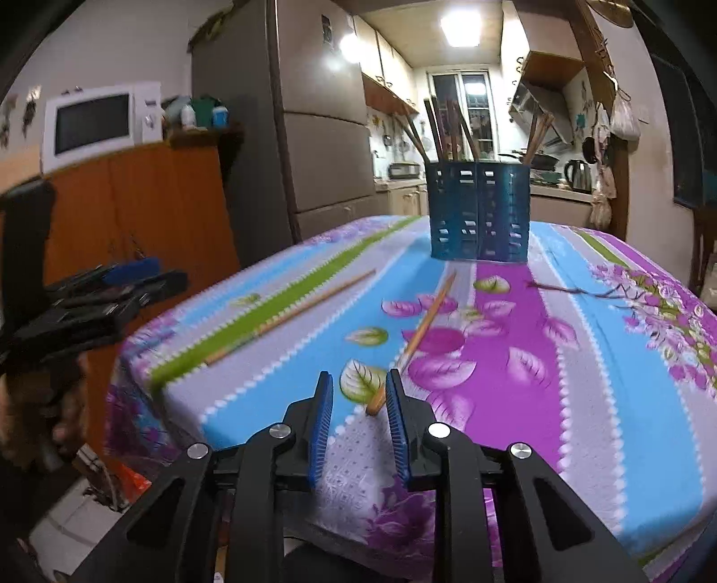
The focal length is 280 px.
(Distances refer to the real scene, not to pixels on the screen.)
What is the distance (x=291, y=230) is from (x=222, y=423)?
2.675ft

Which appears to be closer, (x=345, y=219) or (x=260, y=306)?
(x=260, y=306)

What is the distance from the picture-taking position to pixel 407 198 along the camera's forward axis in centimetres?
189.8

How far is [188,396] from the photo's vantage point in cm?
16.7

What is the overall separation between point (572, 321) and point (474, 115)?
3.608 meters

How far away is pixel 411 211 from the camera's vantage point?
6.592ft

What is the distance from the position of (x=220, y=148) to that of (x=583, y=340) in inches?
48.02

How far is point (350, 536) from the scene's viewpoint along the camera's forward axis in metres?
0.099

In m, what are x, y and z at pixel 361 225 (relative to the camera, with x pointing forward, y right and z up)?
(0.701, 0.012, 0.208)

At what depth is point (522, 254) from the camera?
0.330m

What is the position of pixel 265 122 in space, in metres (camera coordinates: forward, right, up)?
(0.738, -0.304, 0.609)

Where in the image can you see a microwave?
(99,121)

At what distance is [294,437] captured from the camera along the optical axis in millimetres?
77

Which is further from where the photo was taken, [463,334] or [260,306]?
[260,306]

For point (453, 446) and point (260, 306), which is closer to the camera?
point (453, 446)

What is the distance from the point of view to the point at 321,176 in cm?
89.4

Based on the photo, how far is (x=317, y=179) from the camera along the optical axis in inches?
34.59

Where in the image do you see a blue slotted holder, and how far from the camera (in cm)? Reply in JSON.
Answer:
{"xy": [480, 211], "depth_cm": 32.3}

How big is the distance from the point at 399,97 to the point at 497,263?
102.17 inches
